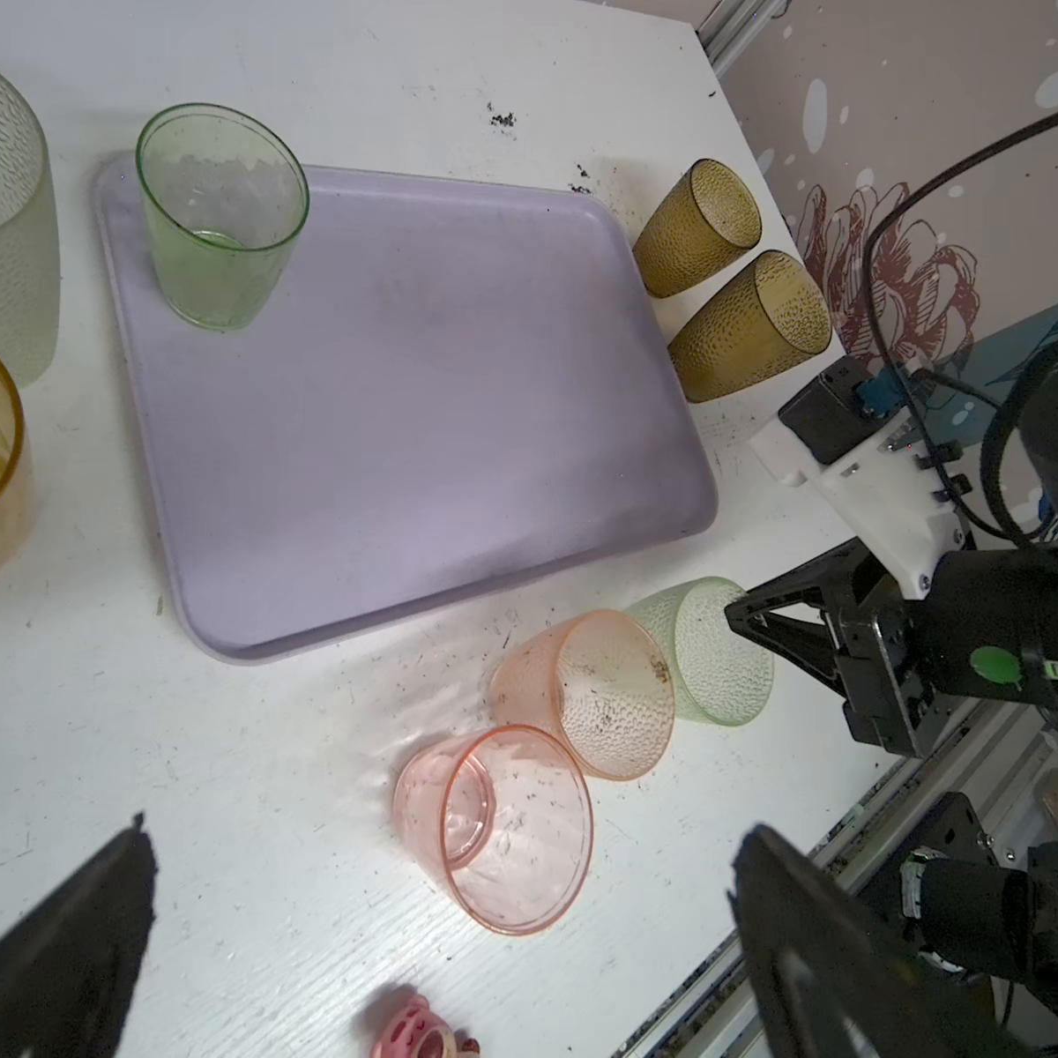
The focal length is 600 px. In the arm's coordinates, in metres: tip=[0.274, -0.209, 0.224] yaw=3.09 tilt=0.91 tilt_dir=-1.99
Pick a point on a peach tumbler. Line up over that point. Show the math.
Peach tumbler: pixel (584, 690)
Going straight down, the gripper lands at: (242, 792)
Error right in the picture ≈ 0.178 m
Error up in the picture ≈ 0.046 m
Picture right, in the arm's axes = (cos(yaw), sin(yaw)) = (cos(3.09), sin(3.09)) = (-0.999, 0.052)
Picture up, in the arm's axes = (-sin(yaw), cos(yaw)) = (-0.052, -0.999)
Move = error right × picture right + error up × picture up = 0.178 × (-0.999, 0.052) + 0.046 × (-0.052, -0.999) = (-0.180, -0.037) m
Target = tip + move = (0.274, -0.209) + (-0.180, -0.037) = (0.094, -0.246) m
Length of the move = √((-0.180)² + (-0.037)²) = 0.184 m
Lined up before moving (within 0.02 m)? 0.184 ≥ 0.02, so no
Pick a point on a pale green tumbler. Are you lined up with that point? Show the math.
Pale green tumbler: pixel (709, 651)
Going straight down, the gripper lands at: (242, 792)
Error right in the picture ≈ 0.222 m
Error up in the picture ≈ 0.063 m
Picture right, in the arm's axes = (cos(yaw), sin(yaw)) = (cos(3.09), sin(3.09)) = (-0.999, 0.052)
Picture up, in the arm's axes = (-sin(yaw), cos(yaw)) = (-0.052, -0.999)
Move = error right × picture right + error up × picture up = 0.222 × (-0.999, 0.052) + 0.063 × (-0.052, -0.999) = (-0.225, -0.051) m
Target = tip + move = (0.274, -0.209) + (-0.225, -0.051) = (0.049, -0.260) m
Length of the move = √((-0.225)² + (-0.051)²) = 0.231 m
Lined up (within 0.02 m)? 0.231 ≥ 0.02, so no
